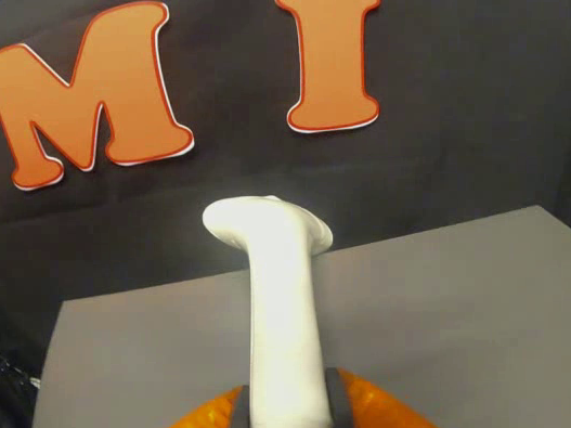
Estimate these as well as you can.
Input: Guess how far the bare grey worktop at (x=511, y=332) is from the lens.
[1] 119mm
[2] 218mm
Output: [2] 218mm
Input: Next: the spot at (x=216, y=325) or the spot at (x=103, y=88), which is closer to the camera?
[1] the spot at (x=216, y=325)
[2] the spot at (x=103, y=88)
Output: [1] the spot at (x=216, y=325)
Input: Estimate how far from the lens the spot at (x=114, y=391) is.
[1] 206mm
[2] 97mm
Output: [1] 206mm
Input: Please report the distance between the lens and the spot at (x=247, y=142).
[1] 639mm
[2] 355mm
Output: [1] 639mm
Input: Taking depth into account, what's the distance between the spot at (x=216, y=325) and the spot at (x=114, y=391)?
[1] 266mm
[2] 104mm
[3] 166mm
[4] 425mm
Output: [2] 104mm
